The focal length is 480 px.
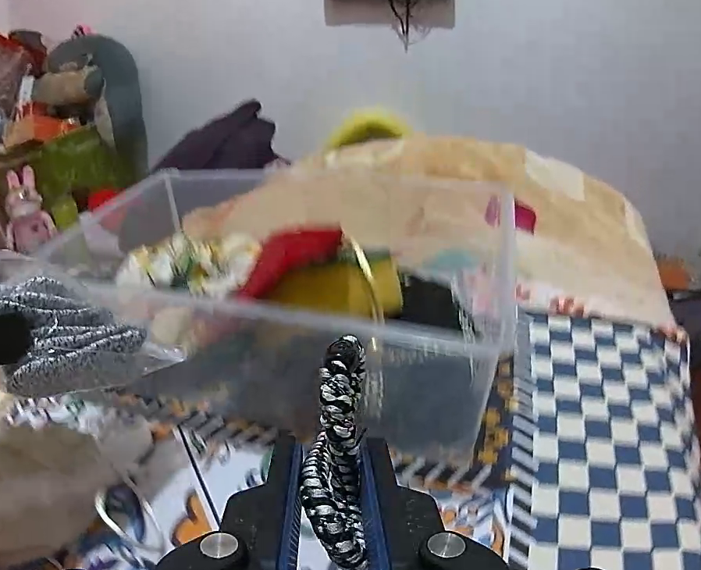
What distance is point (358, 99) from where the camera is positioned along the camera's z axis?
1547 millimetres

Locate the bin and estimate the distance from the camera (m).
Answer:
[503,304], 0.185 m

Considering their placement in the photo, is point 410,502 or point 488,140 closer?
point 410,502

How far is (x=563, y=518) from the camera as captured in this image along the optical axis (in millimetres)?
173

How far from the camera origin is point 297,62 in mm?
1526

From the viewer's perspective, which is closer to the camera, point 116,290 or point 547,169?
point 116,290

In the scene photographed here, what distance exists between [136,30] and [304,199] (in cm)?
173.5

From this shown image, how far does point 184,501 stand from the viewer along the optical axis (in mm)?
188

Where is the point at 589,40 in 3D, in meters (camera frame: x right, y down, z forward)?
(0.758, -0.792, 1.254)

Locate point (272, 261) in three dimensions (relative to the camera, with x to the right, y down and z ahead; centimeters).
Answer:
(-3.5, -1.1, 21.4)

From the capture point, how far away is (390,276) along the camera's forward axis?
0.756 ft

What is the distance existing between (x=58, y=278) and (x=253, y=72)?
1618mm

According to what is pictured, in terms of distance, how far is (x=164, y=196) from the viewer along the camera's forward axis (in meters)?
0.35

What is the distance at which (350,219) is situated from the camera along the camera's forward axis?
325mm

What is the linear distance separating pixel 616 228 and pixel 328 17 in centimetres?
117.2

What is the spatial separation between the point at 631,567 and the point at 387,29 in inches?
61.94

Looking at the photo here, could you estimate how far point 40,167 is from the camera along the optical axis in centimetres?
137.6

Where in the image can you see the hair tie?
(339,444)

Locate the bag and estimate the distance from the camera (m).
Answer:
(65, 327), 0.150 m

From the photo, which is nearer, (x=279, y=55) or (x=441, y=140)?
(x=441, y=140)
